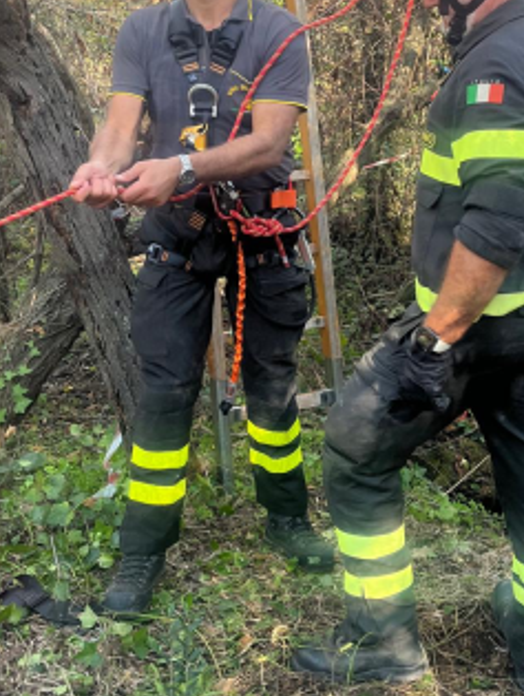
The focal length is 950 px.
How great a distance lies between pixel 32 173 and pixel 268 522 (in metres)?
1.74

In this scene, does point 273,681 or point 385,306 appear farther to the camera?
point 385,306

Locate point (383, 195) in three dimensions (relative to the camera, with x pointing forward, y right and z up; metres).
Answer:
(6.74, 0.88, 1.10)

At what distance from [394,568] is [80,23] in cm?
391

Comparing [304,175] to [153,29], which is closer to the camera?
[153,29]

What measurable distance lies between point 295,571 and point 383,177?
3.68 meters

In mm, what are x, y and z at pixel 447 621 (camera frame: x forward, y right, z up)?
(3366, 648, -944)

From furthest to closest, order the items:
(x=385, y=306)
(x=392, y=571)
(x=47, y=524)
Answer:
(x=385, y=306)
(x=47, y=524)
(x=392, y=571)

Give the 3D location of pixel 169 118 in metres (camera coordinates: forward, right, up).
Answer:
(3.43, -0.34, 0.84)

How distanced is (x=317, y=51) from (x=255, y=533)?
3.77 metres

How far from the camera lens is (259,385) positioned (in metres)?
3.76

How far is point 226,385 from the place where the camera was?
4.25m

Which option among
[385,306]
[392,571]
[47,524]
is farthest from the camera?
[385,306]

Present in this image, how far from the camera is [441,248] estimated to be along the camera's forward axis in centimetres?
273

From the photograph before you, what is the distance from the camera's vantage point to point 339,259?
6.87m

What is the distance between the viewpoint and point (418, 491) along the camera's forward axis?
4.68m

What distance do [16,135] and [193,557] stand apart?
6.08ft

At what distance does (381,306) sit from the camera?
21.1ft

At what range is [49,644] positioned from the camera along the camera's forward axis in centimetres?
326

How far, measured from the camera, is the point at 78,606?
348 centimetres

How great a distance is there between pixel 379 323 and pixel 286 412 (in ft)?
8.88

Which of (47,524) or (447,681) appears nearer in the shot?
(447,681)

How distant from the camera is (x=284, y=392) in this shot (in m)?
3.76
